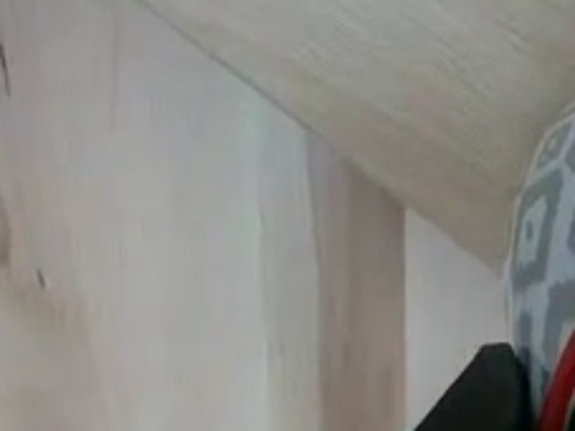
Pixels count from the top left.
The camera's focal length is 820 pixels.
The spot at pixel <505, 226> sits 19.3 cm from the camera.
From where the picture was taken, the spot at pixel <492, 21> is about 18.5 cm away.
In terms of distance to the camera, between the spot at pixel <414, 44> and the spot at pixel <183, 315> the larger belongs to the spot at pixel <183, 315>.
